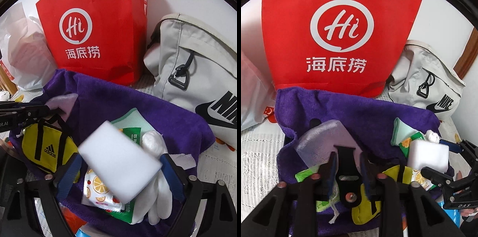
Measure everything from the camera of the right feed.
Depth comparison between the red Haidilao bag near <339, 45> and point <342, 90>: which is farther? point <342, 90>
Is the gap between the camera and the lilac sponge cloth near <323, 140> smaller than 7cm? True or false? false
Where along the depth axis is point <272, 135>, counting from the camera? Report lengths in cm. 15.0cm
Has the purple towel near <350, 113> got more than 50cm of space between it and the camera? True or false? false
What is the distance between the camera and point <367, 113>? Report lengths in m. 0.215m
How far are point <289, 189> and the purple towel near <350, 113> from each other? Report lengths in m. 0.162m
